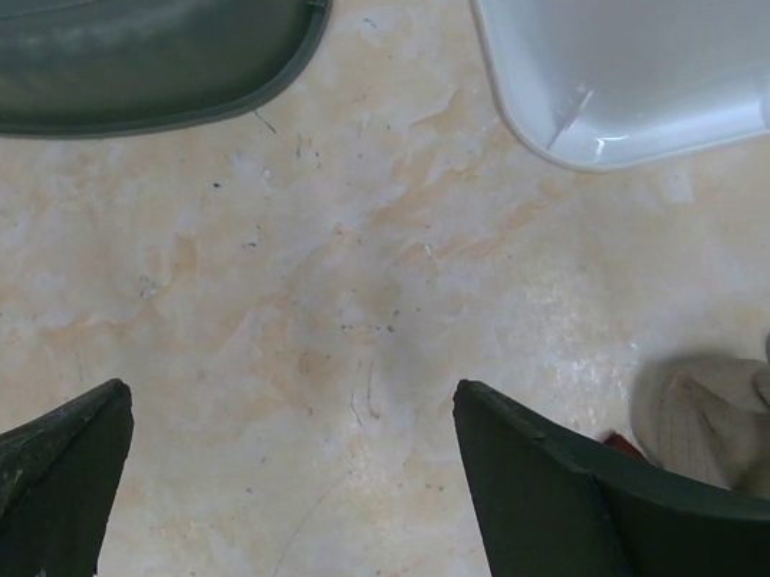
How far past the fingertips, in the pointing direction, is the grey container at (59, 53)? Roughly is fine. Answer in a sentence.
The fingertips would draw even with the grey container at (59, 53) after a forward move of 155 mm.
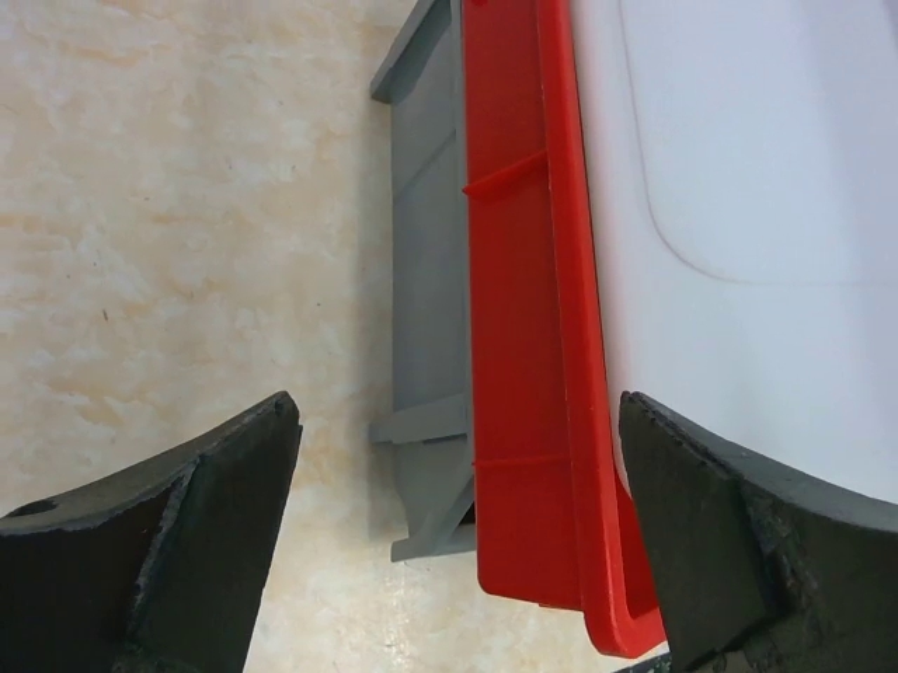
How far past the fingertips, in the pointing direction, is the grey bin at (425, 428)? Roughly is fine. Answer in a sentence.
The fingertips would draw even with the grey bin at (425, 428) after a forward move of 102 mm.
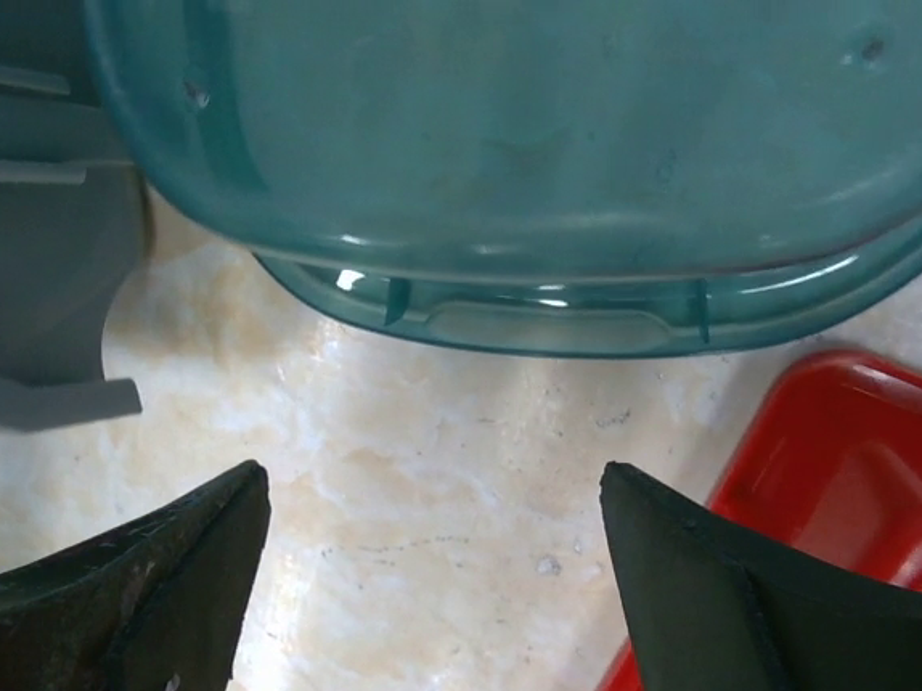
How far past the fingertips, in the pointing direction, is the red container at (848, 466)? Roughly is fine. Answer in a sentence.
The fingertips would draw even with the red container at (848, 466) after a forward move of 24 mm.
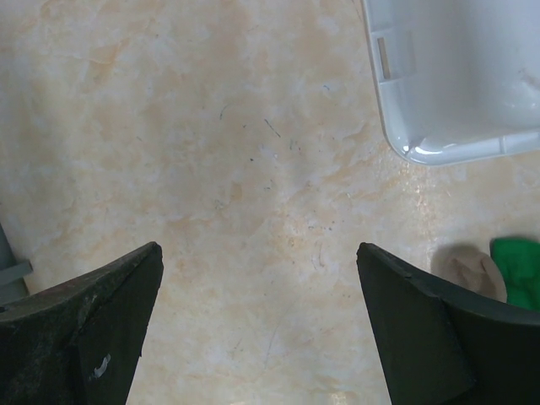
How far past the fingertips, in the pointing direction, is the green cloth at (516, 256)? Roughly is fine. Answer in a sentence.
The fingertips would draw even with the green cloth at (516, 256) after a forward move of 75 mm.
